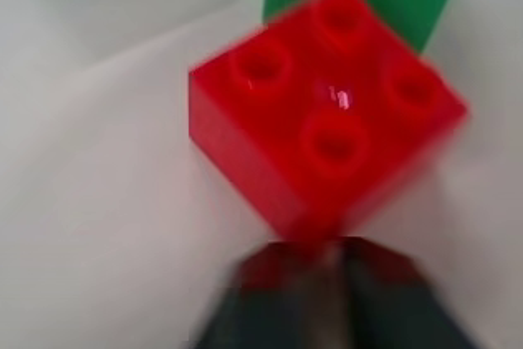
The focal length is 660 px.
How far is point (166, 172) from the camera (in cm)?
11.5
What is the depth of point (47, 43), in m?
0.13
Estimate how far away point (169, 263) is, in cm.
10.8
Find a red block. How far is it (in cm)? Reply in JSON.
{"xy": [328, 109], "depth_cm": 9.2}
